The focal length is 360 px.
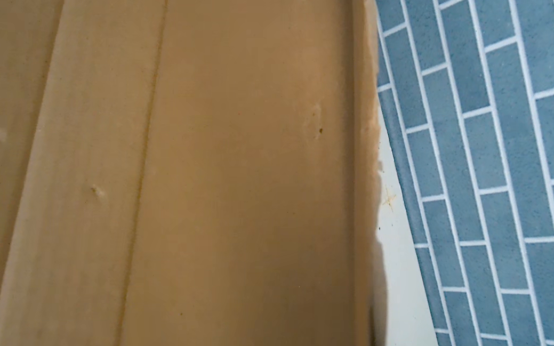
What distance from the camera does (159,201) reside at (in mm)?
217

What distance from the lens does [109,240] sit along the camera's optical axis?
22.2 cm

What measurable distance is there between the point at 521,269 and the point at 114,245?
0.427m

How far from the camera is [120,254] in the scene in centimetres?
22.4

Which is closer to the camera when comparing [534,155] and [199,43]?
[199,43]

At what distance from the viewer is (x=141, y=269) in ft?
0.711

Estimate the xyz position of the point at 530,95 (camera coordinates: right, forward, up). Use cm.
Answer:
(28.0, 35.0, 8.2)

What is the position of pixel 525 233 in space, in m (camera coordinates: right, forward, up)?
(0.298, 0.381, -0.068)

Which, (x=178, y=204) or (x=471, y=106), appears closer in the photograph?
(x=178, y=204)

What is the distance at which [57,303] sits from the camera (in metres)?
0.205

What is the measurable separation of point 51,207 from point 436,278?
0.449m

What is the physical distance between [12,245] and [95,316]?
0.162 ft

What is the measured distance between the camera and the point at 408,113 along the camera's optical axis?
463mm

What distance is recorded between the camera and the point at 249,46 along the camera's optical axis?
0.182m

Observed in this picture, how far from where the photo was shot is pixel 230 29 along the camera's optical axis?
0.196m

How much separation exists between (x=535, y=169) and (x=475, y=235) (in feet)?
0.363

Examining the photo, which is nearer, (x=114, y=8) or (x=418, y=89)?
(x=114, y=8)

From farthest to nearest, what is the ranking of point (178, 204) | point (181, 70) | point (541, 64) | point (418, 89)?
point (418, 89), point (541, 64), point (181, 70), point (178, 204)

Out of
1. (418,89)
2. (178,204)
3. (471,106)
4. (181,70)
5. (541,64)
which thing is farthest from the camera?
(418,89)

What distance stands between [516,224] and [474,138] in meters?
0.110

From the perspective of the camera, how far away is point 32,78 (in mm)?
217

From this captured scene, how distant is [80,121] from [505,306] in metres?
0.479

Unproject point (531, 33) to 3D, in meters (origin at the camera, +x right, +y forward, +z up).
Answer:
(0.272, 0.339, 0.141)
